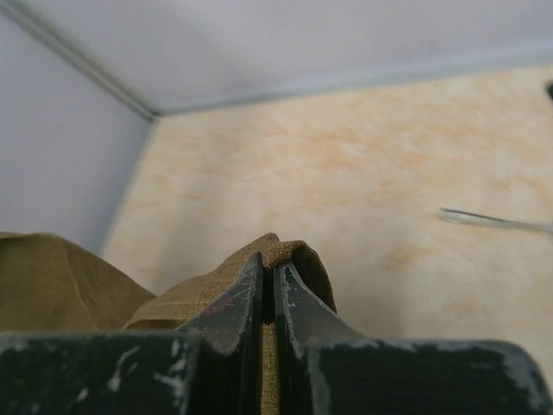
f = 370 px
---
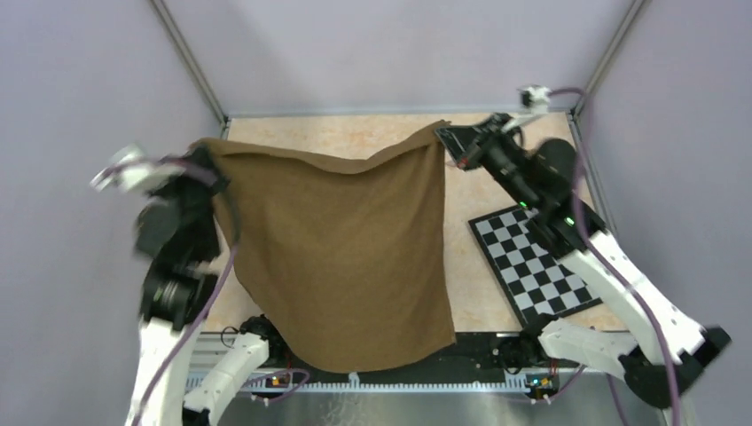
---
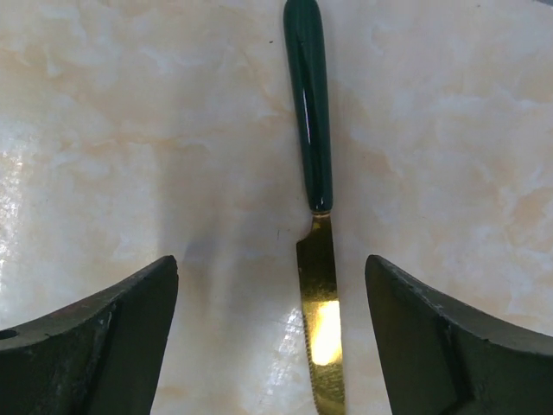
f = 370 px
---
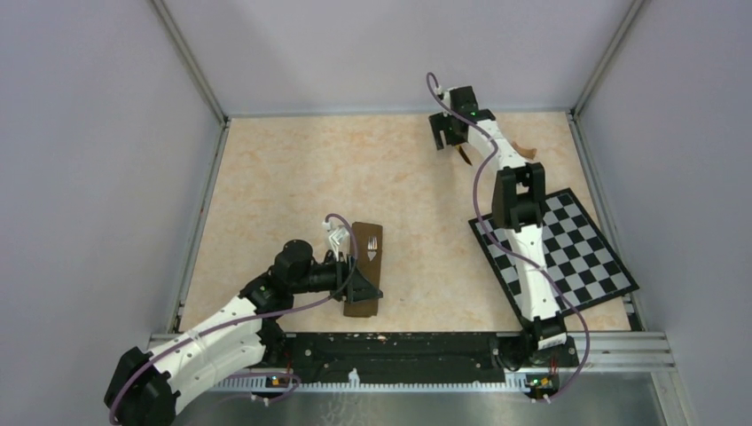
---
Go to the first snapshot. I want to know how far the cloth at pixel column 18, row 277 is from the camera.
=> About 304 mm.
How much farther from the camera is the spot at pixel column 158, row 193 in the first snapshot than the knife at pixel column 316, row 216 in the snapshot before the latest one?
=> 543 mm.
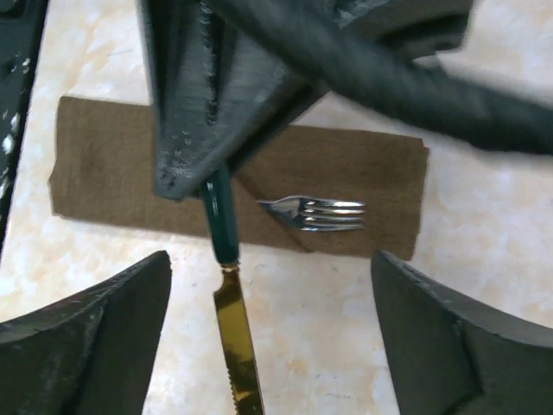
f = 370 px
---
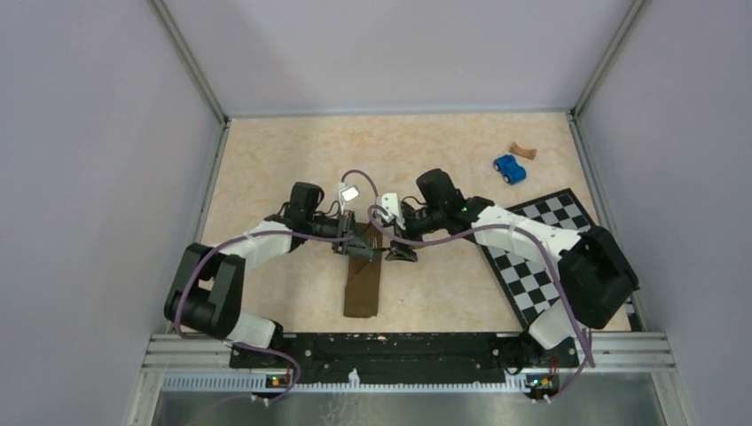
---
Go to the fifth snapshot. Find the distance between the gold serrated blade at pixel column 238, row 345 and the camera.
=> About 146 mm.
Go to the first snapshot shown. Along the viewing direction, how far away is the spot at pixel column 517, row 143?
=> About 406 mm.
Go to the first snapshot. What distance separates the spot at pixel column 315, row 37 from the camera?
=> About 528 mm.
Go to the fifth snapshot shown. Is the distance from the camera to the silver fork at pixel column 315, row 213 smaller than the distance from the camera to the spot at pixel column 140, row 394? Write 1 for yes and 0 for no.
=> 0
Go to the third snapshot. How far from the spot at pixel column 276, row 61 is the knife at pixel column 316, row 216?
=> About 65 mm.
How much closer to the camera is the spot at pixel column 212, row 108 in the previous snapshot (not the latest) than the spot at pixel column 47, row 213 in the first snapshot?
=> 569 mm.
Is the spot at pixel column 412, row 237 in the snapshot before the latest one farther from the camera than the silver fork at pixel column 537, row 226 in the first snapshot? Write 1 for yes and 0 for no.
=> 0
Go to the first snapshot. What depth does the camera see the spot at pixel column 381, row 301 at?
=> About 412 mm.
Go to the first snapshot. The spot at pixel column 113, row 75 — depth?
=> About 761 mm.
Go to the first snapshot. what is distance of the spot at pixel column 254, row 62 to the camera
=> About 613 mm.
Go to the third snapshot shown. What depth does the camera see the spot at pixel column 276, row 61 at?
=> About 148 mm.
